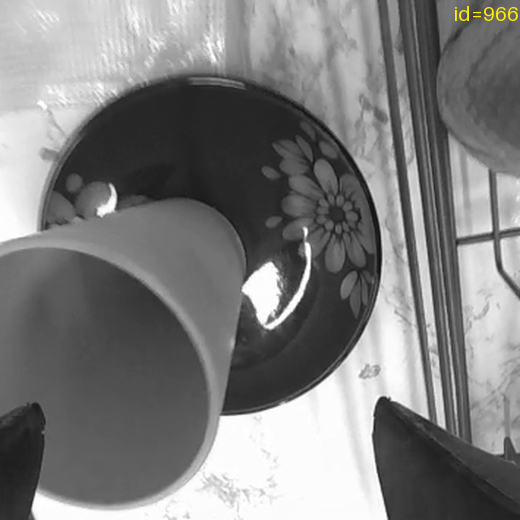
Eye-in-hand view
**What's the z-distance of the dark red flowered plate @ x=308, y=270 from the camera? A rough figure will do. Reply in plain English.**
It's roughly 26 centimeters from the lens.

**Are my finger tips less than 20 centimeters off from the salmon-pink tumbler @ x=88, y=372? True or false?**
true

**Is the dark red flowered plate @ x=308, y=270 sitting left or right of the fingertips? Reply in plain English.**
Right, judging by the image.

